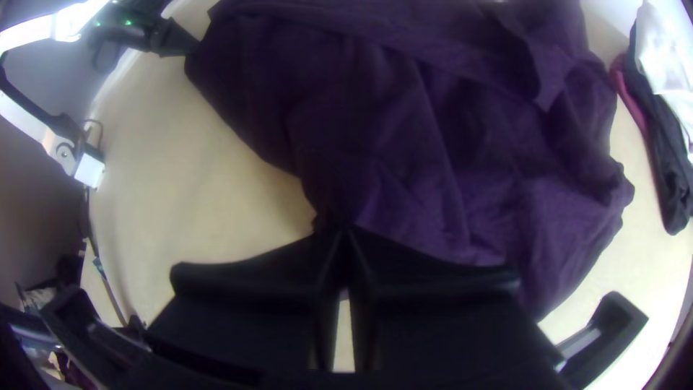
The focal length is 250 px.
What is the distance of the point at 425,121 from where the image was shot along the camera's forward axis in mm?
137

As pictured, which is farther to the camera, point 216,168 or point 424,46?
point 216,168

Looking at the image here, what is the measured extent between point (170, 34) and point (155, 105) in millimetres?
129

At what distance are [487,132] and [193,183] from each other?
0.259 meters

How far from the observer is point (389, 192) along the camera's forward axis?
12.1 cm

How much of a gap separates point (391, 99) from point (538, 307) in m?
0.158

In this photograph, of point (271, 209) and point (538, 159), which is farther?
point (271, 209)

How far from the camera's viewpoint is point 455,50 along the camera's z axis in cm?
16.5

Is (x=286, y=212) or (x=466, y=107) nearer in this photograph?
(x=466, y=107)

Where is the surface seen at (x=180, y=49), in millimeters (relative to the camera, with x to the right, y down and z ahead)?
(-229, -159, 255)

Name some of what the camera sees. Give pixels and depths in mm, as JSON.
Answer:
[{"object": "shirt", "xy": [448, 158], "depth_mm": 132}]

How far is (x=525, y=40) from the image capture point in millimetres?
122

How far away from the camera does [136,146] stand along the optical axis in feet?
0.917

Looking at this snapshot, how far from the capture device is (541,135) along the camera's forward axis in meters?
0.131

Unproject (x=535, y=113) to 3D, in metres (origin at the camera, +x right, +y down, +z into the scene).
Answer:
(0.134, -0.037, 0.136)

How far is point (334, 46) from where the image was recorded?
19.6 cm

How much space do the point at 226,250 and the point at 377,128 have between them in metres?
0.155

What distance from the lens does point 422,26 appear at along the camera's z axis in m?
0.190
